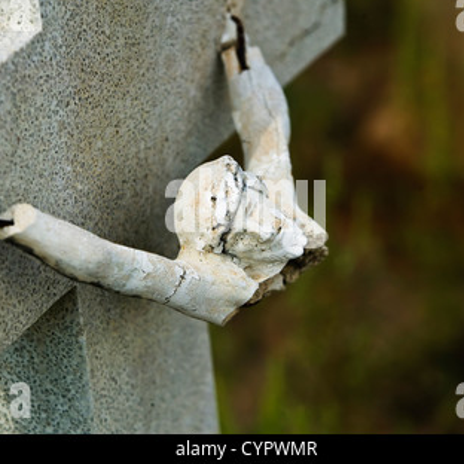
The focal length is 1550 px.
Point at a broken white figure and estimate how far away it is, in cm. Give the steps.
Location: (207, 214)
Endpoints: (79, 280), (290, 164)
Apparent size = √((290 − 79)² + (280 − 164)²) = 241 px
Physical size ≈ 14.0 cm
Distance = focal length × physical size / apparent size = 1550 × 14.0 / 241 = 90.0 cm
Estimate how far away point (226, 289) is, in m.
0.906
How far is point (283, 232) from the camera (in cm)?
91.3
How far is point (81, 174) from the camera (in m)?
0.909
